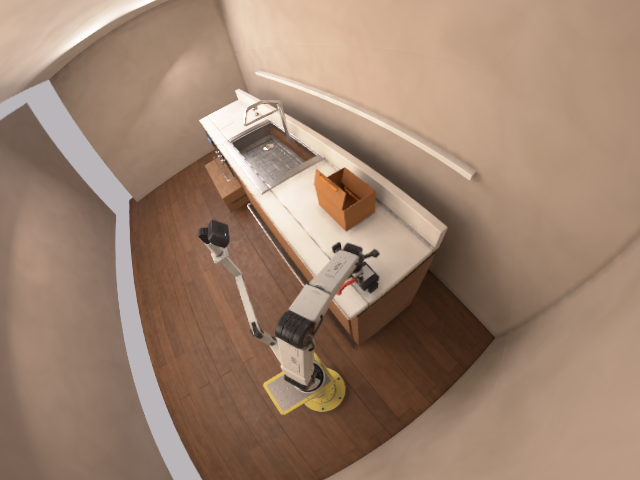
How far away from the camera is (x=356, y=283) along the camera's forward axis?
1204 mm

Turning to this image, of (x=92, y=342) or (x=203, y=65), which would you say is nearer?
(x=92, y=342)

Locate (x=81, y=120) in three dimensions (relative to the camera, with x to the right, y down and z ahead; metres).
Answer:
(-3.407, -1.707, 2.074)

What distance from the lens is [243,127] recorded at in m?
2.306

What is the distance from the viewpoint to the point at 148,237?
2.958m

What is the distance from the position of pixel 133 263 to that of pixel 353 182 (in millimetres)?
3134

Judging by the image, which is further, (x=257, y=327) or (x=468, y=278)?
(x=468, y=278)

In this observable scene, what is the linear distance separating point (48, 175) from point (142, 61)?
2.003 m

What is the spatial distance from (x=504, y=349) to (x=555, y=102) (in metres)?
1.458

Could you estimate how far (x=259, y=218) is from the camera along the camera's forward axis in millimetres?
2776

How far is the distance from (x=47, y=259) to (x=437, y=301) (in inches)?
150.76

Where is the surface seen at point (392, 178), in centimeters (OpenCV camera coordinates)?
(56.8, -48.2, 185.2)

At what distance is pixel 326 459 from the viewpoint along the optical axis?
136.2 centimetres

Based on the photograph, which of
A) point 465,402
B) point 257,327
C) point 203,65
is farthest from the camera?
point 203,65

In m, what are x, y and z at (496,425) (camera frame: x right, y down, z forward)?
(0.654, 0.687, 0.570)

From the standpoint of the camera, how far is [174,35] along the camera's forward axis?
2193 mm

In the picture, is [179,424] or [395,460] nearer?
[395,460]

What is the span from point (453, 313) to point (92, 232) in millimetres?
4502

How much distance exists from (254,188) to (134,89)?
287.4cm

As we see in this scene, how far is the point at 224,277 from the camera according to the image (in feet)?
7.894

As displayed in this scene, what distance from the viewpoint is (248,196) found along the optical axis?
2632 millimetres

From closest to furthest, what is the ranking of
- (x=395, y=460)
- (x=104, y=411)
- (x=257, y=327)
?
(x=257, y=327)
(x=395, y=460)
(x=104, y=411)

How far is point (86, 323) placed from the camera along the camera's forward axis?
163.8 centimetres
